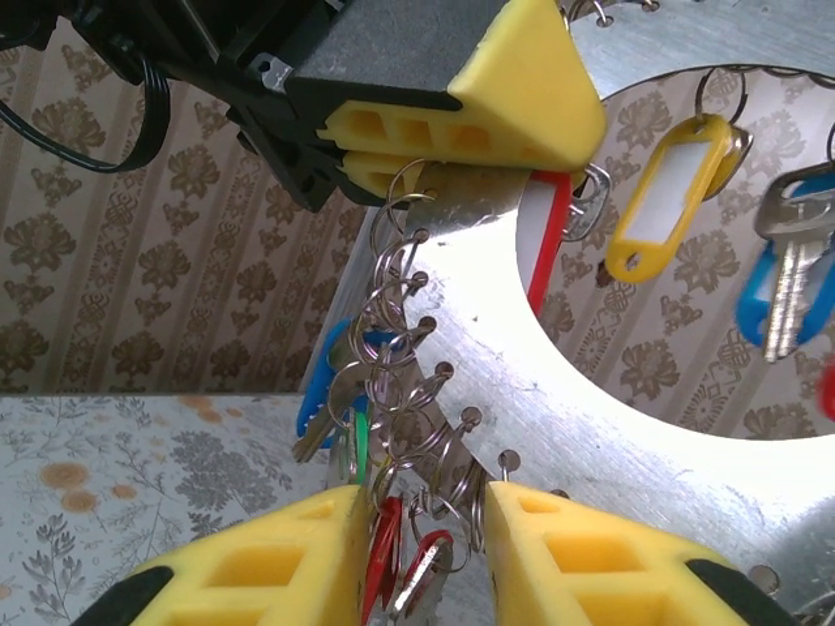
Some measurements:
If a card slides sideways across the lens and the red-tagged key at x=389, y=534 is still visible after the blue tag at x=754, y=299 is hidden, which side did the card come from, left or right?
right
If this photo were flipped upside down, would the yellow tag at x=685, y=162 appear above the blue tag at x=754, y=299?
no
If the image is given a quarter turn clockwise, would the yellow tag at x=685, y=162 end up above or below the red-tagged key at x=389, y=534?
below
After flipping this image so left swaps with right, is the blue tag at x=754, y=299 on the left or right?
left
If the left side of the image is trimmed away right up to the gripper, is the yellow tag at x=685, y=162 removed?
no
